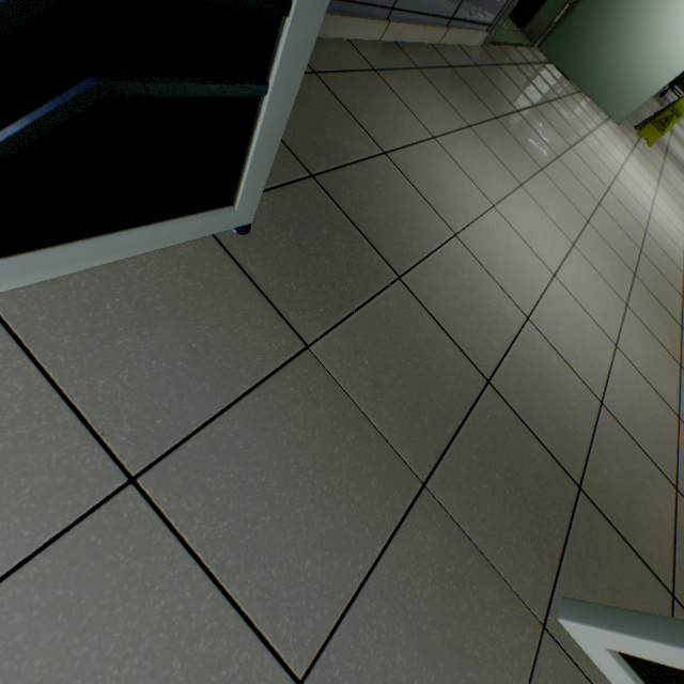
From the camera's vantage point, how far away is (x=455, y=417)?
43.5 inches

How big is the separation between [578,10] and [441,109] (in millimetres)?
3397

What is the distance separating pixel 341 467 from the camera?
2.82ft

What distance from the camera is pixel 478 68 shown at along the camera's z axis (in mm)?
2789

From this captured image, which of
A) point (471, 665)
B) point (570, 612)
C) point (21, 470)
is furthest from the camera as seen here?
point (570, 612)

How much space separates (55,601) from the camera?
55 centimetres

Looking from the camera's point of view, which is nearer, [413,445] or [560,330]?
[413,445]

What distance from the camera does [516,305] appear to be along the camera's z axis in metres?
1.56

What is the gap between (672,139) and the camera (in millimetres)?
6719

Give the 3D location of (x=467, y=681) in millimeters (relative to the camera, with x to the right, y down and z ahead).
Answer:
(288, 780, 786)

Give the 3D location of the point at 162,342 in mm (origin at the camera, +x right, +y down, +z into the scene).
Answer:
(-413, 1, 789)

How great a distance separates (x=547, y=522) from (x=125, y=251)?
4.72ft

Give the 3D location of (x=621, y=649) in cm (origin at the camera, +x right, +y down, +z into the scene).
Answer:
(70, 77, 86)

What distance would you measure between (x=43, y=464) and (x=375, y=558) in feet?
2.32

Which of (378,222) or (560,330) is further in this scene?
(560,330)

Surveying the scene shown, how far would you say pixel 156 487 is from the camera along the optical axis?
671 mm

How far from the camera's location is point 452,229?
158 centimetres

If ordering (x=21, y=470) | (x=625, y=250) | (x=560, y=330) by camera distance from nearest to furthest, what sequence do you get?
(x=21, y=470), (x=560, y=330), (x=625, y=250)

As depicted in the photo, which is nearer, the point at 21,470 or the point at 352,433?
the point at 21,470

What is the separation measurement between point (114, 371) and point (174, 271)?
290mm

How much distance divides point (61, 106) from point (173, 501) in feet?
2.22

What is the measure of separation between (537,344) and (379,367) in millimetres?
865

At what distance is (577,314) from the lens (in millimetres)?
1790
